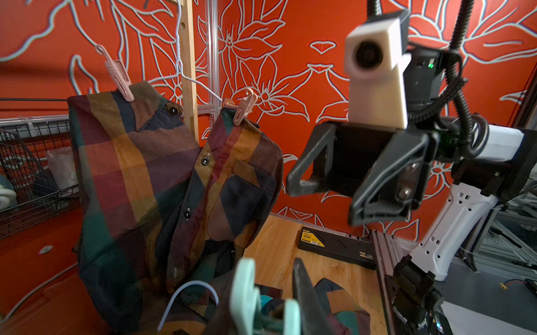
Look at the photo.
Input: What horizontal-and-vertical displacement aligns the gripper with the pink clothespin seen at (119, 76), in centimetres? Don't use digits.
Output: left: twenty-four centimetres, then up: seven centimetres
Input: Compared with the jaws, is the hanging plaid shirt seen at (145, 174) on the left or the right?
Output: left
Input: Robot, how far forward along the gripper's pointing direction is the pink clothespin seen at (119, 76) from your fingertips, in centimetres? Don't use digits.
Output: twenty-five centimetres
Input: Determine how far the end effector tips are from the mint clothespin seen at (245, 290). I need it in centimetres. Don't use digits.
Output: three centimetres
Input: How far does the hand need to go straight ahead to be even with the hanging plaid shirt seen at (145, 174), in centimetres? Don't use digits.
Output: twenty centimetres
